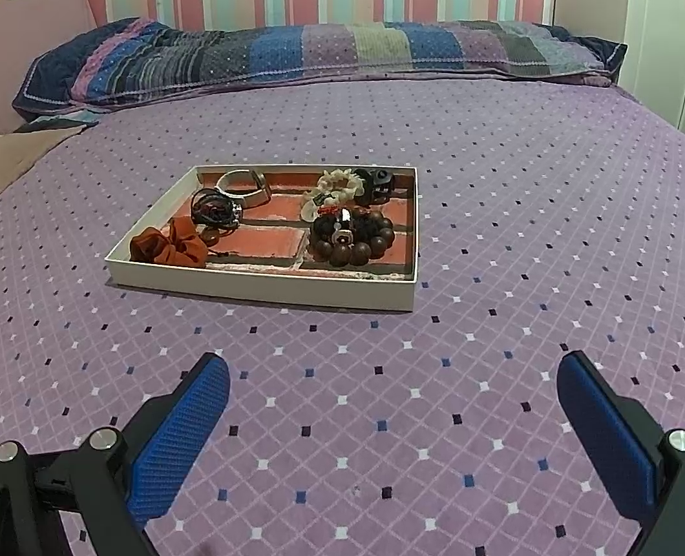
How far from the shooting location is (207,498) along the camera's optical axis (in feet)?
0.745

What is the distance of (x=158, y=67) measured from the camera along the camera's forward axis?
3.509 ft

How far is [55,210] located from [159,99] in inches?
26.66

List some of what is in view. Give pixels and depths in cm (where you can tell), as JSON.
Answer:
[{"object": "orange scrunchie", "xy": [168, 242], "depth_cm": 38.7}, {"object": "tangled dark cord", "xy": [216, 210]}, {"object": "shallow white tray", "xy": [261, 289], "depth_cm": 36.3}, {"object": "white bead bracelet", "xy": [335, 189]}, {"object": "silver bangle", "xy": [243, 186]}, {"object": "dark wooden bead bracelet", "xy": [353, 234]}]

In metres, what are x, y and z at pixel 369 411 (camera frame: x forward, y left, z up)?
(0.277, -0.018, -0.097)

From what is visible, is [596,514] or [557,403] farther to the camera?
[557,403]

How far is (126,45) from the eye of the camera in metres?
1.187

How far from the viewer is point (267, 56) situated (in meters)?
1.056

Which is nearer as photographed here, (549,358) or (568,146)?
(549,358)

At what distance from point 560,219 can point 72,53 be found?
5.505 feet

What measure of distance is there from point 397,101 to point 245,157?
1.432ft

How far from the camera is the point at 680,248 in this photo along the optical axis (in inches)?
15.22

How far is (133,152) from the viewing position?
73.3 cm

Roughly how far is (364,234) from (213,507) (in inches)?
11.59

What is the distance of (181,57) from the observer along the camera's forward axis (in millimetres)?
1082

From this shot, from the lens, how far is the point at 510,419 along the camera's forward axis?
258 mm

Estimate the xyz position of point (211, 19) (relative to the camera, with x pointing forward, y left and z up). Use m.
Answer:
(1.476, 0.637, 1.150)

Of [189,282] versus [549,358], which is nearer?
[549,358]
